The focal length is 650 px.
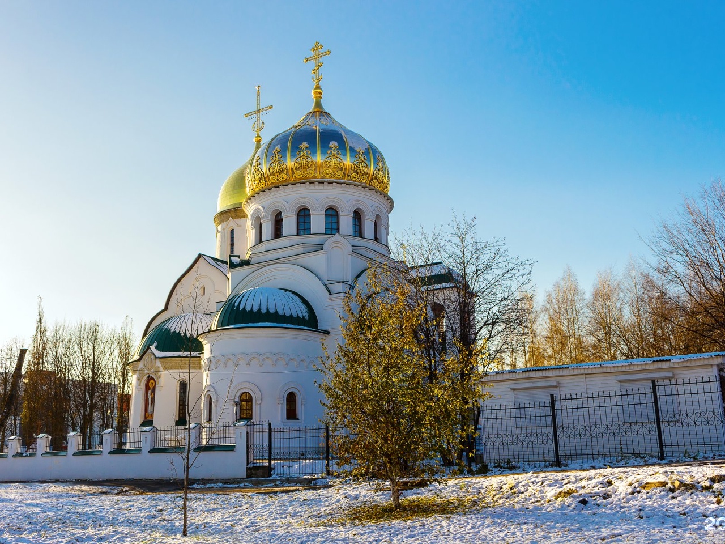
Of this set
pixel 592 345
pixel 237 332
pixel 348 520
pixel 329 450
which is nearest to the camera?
pixel 348 520

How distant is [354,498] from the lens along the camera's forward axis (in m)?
10.0

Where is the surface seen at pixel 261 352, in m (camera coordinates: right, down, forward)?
(-3.13, 2.48, 20.00)

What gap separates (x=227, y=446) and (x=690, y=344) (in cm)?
1784

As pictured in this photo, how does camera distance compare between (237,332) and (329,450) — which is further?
(237,332)

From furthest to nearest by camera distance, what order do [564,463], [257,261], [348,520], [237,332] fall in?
[257,261], [237,332], [564,463], [348,520]

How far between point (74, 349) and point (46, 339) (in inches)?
68.5

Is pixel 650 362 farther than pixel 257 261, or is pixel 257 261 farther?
pixel 257 261

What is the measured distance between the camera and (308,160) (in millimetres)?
24493

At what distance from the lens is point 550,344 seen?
31354mm

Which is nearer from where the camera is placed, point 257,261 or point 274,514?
point 274,514

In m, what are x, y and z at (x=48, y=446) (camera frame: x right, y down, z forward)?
(-8.94, 4.98, 18.32)

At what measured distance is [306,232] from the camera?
24.6 meters

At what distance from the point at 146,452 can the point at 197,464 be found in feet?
5.99

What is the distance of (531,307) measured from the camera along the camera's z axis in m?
21.0

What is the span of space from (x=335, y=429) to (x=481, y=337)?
877cm

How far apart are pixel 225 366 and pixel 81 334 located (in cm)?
1686

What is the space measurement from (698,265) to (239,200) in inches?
813

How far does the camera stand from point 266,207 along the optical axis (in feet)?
83.0

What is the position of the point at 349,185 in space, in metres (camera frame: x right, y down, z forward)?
(-0.49, -3.31, 24.82)

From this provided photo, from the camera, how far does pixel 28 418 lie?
1196 inches

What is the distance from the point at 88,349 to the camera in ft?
109

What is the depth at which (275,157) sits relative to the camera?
25012mm
